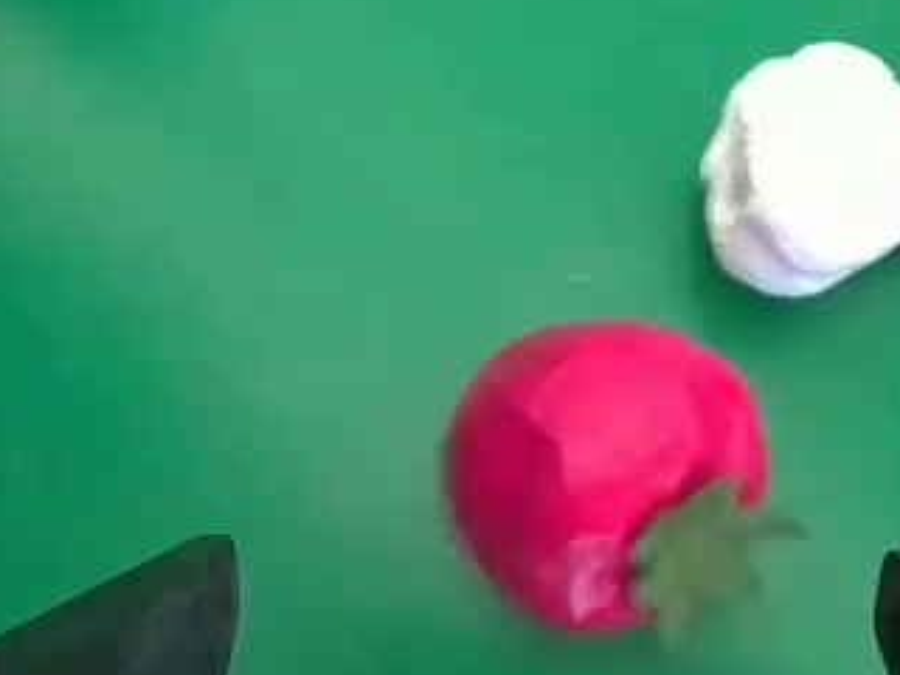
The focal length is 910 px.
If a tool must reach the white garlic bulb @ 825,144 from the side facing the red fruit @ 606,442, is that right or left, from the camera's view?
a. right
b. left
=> b
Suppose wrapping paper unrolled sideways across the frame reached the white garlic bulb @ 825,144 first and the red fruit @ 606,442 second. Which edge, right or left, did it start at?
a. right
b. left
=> a
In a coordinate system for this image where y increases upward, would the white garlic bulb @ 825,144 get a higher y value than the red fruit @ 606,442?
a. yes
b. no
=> a
